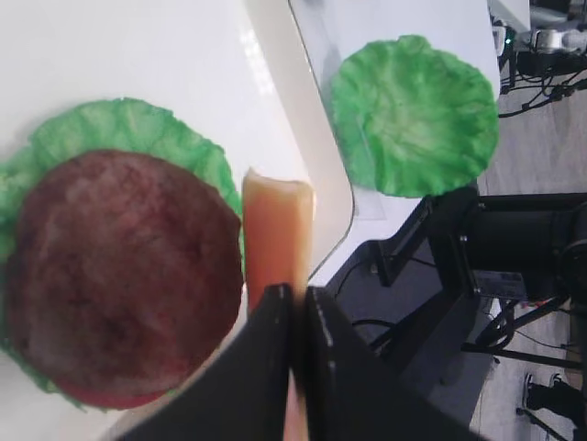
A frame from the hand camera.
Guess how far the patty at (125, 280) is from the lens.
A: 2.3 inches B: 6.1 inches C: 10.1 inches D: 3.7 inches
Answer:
B
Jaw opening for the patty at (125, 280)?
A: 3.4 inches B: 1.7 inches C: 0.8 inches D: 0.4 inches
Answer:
A
